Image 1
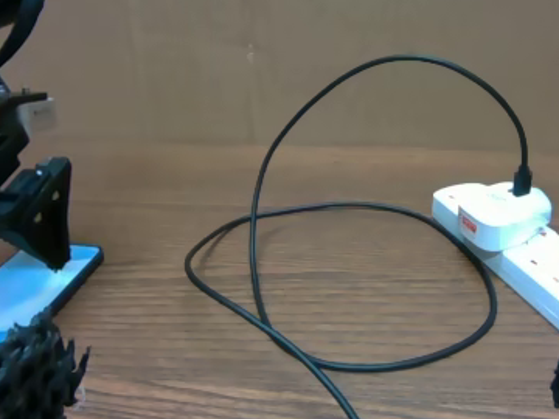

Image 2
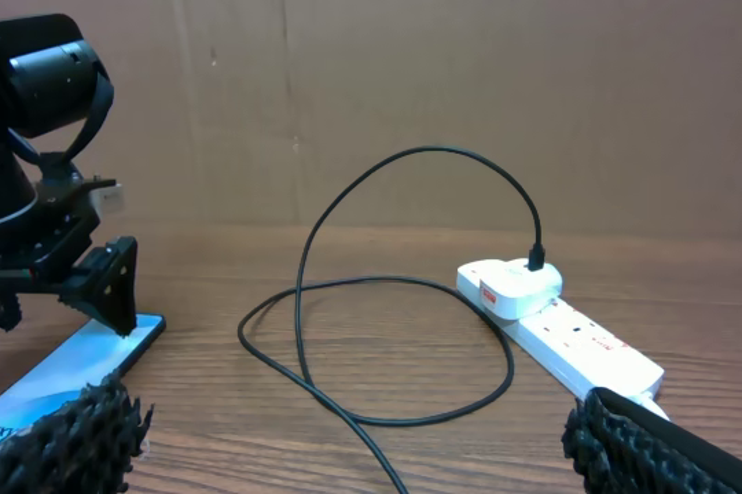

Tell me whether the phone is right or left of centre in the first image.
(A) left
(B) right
(A)
